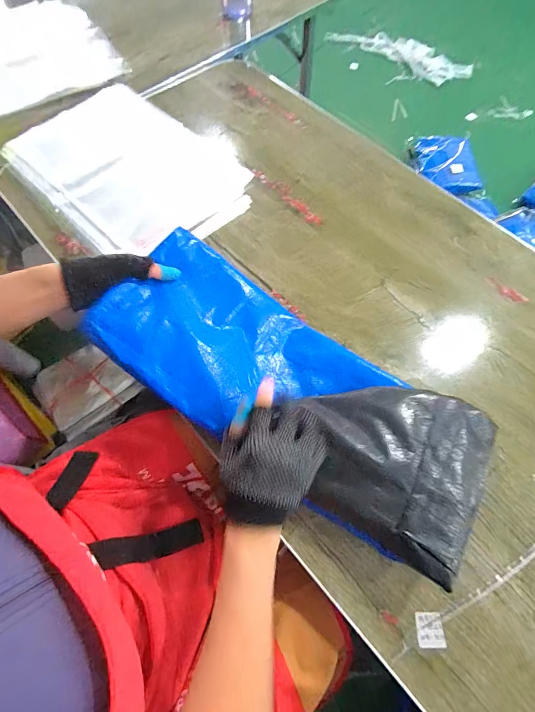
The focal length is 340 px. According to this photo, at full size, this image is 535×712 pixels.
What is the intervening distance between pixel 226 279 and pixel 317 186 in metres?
0.306

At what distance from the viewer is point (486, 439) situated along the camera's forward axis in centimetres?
39.3

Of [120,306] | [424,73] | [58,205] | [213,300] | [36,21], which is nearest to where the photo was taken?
[120,306]

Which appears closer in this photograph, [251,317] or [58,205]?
[251,317]

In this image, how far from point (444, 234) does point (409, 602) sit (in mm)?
532

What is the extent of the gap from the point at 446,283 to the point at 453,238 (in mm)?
96

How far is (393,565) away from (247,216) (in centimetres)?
54.2

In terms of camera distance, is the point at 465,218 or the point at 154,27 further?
the point at 154,27

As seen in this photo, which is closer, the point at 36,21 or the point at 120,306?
the point at 120,306

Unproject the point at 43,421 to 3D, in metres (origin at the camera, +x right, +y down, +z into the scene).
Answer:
(-0.551, 0.161, 0.838)

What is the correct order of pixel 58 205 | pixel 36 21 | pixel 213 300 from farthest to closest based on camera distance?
pixel 36 21, pixel 58 205, pixel 213 300

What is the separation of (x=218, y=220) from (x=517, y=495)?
0.586 meters

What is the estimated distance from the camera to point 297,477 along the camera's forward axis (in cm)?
32.6

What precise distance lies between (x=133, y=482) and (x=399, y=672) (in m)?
0.361

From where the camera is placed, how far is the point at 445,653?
13.54 inches

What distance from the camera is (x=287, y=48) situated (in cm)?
104.4

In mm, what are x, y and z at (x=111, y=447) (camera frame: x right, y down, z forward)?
(-210, 123, 457)

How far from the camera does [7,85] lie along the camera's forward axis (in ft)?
2.401

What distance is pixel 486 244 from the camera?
56.7cm

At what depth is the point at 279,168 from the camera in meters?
0.634

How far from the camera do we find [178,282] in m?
0.421

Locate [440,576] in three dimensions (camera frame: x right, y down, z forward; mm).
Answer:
(164, 209, 322)

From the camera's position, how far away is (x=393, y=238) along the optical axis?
1.863 ft
